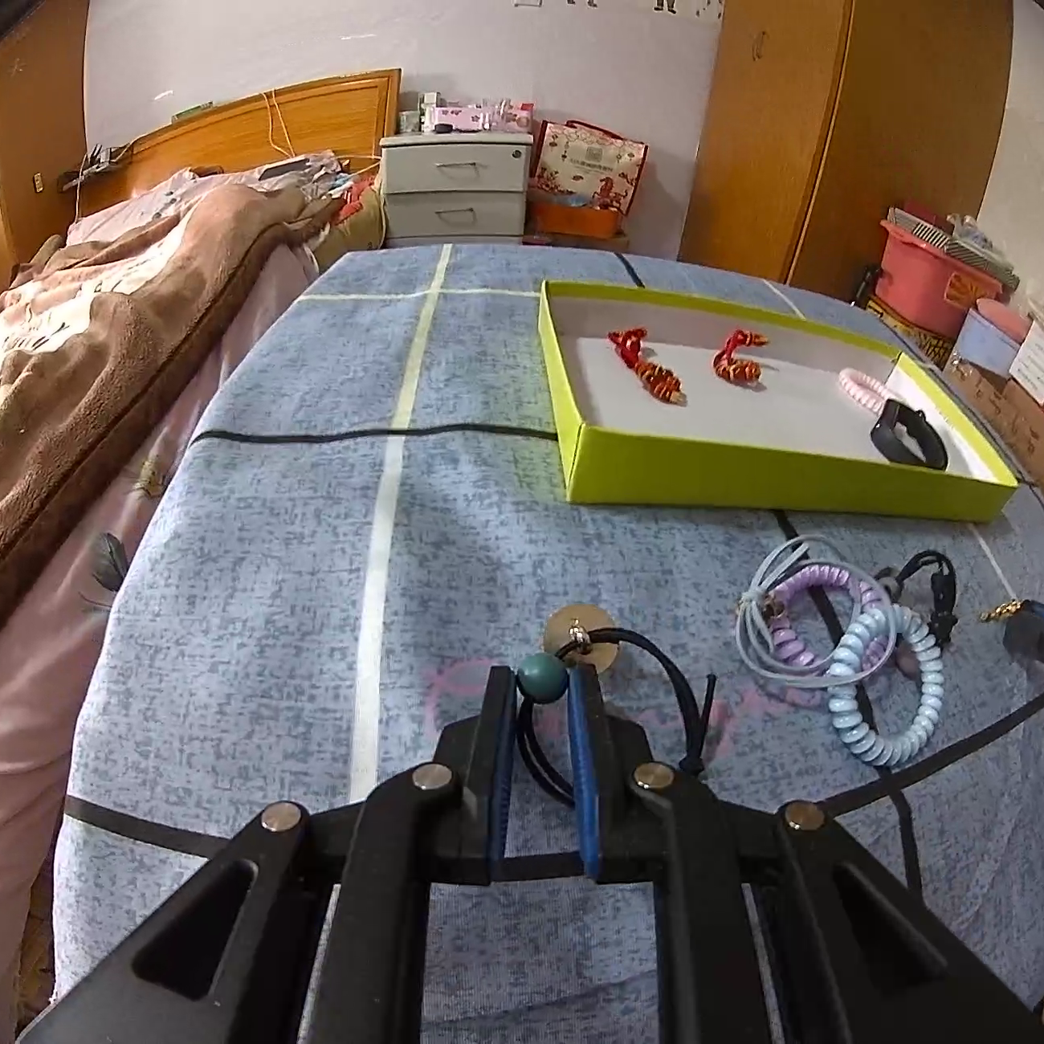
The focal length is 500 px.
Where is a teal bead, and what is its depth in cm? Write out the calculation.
Pixel: (544, 679)
Opposite edges: (516, 677), (567, 677)
Span in the image = 567 − 516 = 51 px
Actual span ≈ 1.2 cm
Distance from the camera = focal length × actual span / span in the image = 500 × 1.2 / 51 = 11.8 cm
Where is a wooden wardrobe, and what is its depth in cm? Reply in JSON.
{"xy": [812, 175], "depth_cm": 72.2}
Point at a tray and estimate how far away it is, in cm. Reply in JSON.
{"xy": [656, 466], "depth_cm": 16.6}
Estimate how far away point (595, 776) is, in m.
0.074
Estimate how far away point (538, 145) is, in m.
1.185
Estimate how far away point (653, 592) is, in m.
0.159
